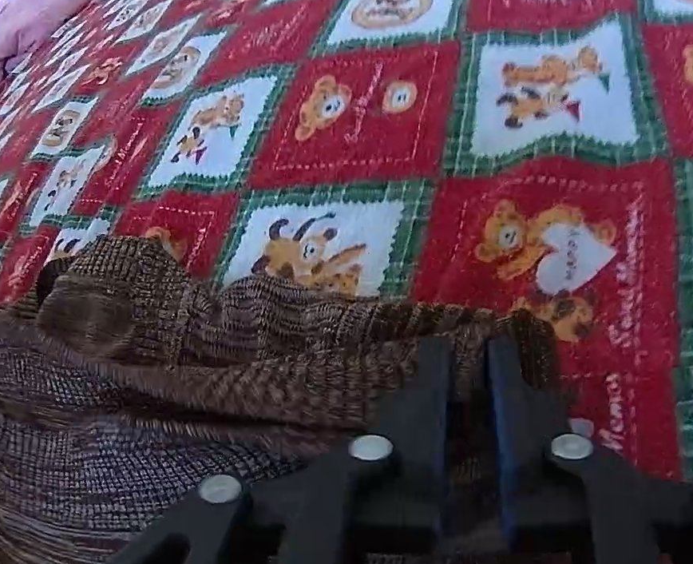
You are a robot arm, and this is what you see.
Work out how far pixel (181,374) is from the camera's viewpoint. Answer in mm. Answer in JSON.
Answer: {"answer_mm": 160}
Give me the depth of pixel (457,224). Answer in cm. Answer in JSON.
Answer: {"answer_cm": 16.7}
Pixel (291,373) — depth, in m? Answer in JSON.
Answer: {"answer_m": 0.140}
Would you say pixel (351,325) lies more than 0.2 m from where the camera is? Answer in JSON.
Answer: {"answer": false}
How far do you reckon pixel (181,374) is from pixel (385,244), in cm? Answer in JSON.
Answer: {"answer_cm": 8.6}
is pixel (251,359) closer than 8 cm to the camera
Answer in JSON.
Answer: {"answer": false}
